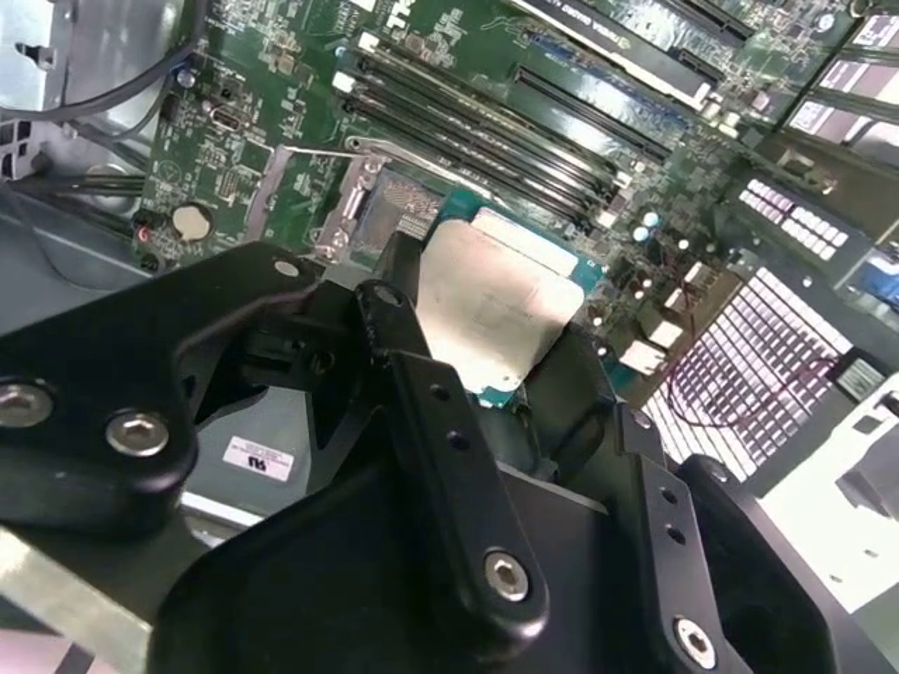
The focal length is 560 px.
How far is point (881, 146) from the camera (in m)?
0.294
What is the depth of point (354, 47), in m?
0.259
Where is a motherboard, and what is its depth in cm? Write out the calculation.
Location: (323, 125)
Edge pixels: (151, 169), (736, 169)
Apparent size = 736 - 151 = 585 px
True size ≈ 31.8 cm
Distance from the camera = focal length · true size / apparent size = 560 · 31.8 / 585 = 30.4 cm
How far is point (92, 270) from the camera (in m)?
0.307
